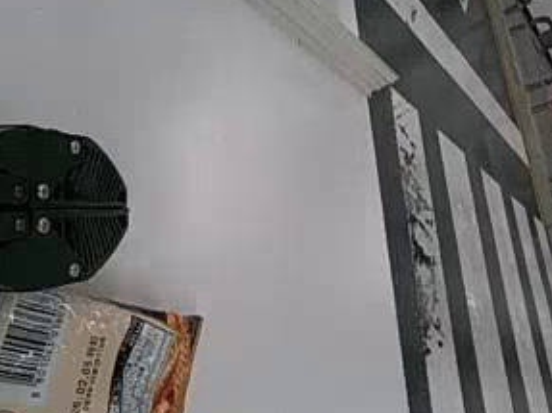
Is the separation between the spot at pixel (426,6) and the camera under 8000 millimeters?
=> Yes.
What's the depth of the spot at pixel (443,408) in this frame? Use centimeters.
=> About 216.4 centimeters.
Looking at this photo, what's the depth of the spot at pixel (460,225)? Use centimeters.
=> About 306.8 centimeters.
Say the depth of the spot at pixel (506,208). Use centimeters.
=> About 426.4 centimeters.
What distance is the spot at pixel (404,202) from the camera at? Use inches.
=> About 95.9 inches.
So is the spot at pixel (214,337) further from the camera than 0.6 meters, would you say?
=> No.
